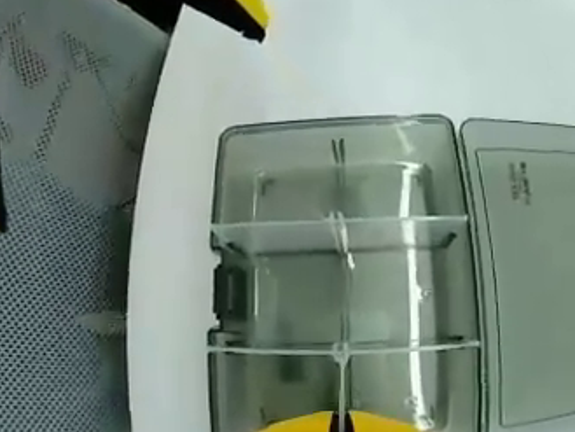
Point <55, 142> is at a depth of 22.9 centimeters.
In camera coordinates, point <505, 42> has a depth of 22.6 centimeters.
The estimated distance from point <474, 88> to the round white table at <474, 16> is 8.1 centimeters.
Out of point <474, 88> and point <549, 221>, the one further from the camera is point <474, 88>.
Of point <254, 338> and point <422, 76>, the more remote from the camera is point <422, 76>.
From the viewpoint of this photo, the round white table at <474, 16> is 23.9 centimeters away.
